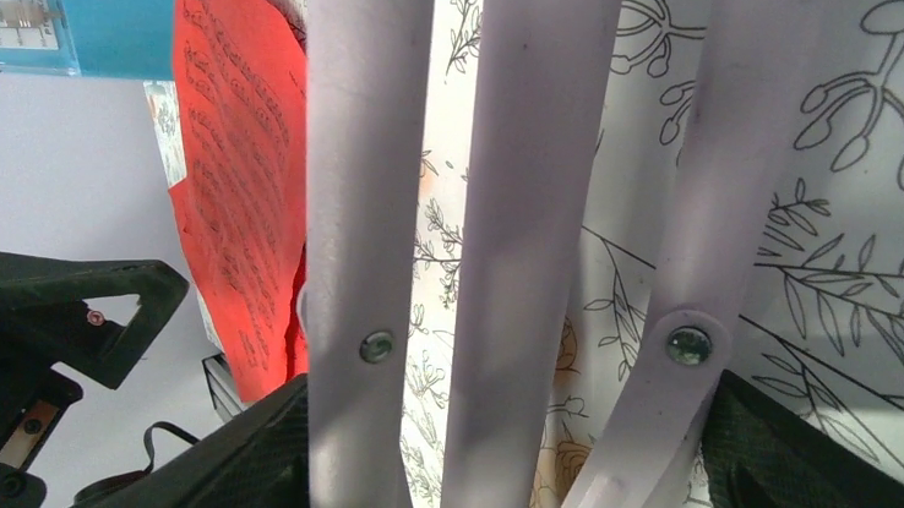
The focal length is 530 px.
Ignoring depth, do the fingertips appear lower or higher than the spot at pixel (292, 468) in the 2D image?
higher
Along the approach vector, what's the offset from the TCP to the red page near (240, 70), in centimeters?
19.2cm
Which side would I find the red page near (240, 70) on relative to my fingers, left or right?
left
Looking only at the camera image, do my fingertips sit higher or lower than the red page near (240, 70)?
lower
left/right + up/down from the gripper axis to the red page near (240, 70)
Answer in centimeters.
14.0cm to the left, then 2.7cm up
